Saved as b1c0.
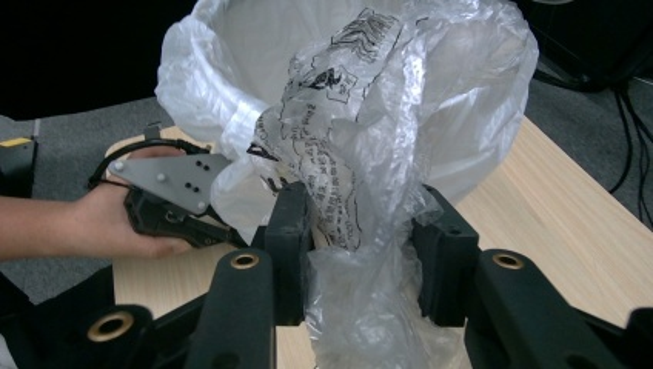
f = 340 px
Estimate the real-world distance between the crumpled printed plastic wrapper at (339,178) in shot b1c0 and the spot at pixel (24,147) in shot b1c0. 1.595 metres
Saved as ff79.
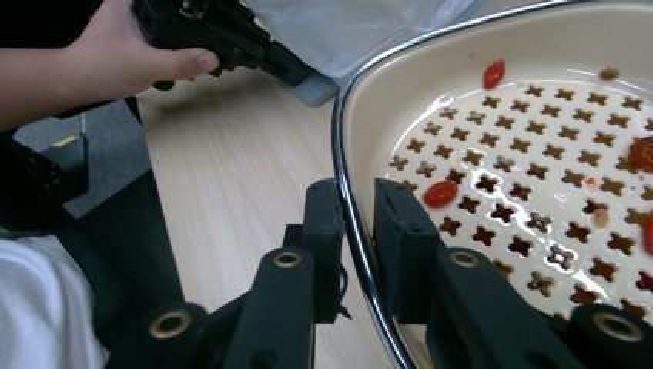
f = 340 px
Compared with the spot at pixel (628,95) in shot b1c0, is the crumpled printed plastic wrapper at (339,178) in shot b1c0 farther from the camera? no
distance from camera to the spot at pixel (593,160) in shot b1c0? Maybe 1.287 metres.
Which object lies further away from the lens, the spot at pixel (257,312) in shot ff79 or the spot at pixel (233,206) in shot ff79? The spot at pixel (233,206) in shot ff79 is further away.
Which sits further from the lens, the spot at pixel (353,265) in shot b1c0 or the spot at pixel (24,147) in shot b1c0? The farther one is the spot at pixel (24,147) in shot b1c0.
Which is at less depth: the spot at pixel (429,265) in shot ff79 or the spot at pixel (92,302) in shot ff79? The spot at pixel (429,265) in shot ff79, it seems.
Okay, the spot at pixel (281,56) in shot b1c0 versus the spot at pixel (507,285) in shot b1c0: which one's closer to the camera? It's the spot at pixel (507,285) in shot b1c0.
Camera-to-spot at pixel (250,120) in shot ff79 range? 0.316 metres, roughly.
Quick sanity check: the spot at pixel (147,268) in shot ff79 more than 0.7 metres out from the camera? no
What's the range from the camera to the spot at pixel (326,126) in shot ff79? The camera is 0.293 metres from the spot at pixel (326,126) in shot ff79.
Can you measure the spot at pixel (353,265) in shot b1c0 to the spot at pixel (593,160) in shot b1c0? Around 1.586 metres, point to point.
